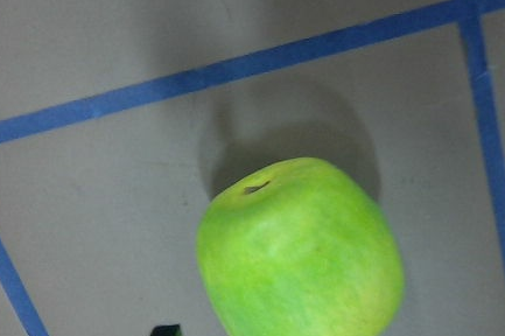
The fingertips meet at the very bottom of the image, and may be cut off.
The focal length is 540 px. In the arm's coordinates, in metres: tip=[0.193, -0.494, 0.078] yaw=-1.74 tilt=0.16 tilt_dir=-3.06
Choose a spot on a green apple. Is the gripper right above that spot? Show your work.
Green apple: pixel (301, 267)
Going straight down, the gripper lands at: (334, 275)
Offset right in the image ≈ -0.012 m
Offset up in the image ≈ 0.003 m
Image right, in the arm's axes = (cos(yaw), sin(yaw)) = (cos(-1.74), sin(-1.74)) = (-0.168, -0.986)
Image up, in the arm's axes = (-sin(yaw), cos(yaw)) = (0.986, -0.168)
Move = offset right · image right + offset up · image up = -0.012 · (-0.168, -0.986) + 0.003 · (0.986, -0.168) = (0.005, 0.011) m
New position = tip + move = (0.193, -0.494) + (0.005, 0.011) = (0.198, -0.483) m
Length of the move = √(0.005² + 0.011²) = 0.012 m
Lined up (within 0.02 m)? 0.012 < 0.02, so yes
